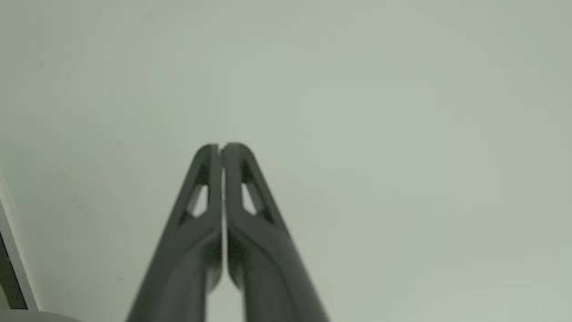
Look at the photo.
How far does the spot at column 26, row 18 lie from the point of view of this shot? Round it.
57 cm
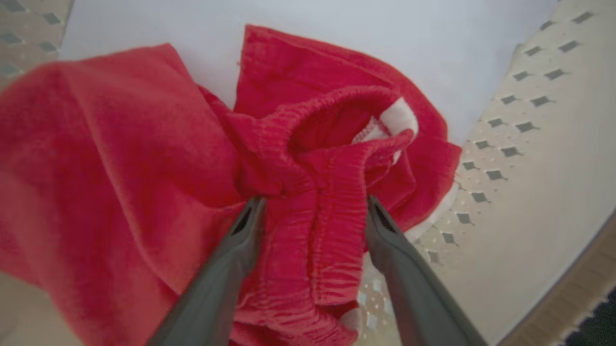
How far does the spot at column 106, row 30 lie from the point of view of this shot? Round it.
11 cm
